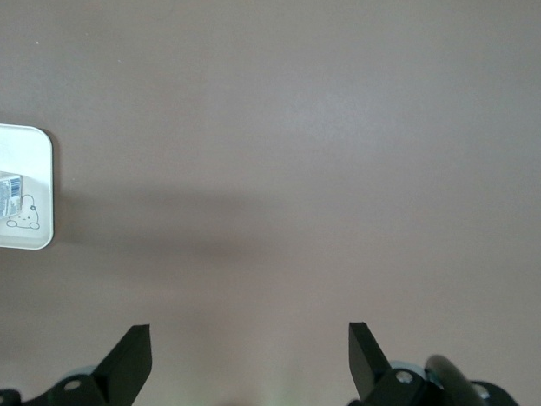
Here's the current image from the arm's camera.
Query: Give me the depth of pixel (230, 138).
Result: 58.6 centimetres
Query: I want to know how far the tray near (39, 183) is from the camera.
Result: 59.8 centimetres
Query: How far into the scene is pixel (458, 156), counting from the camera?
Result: 58.5 centimetres
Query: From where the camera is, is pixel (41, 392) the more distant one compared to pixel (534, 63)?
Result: yes
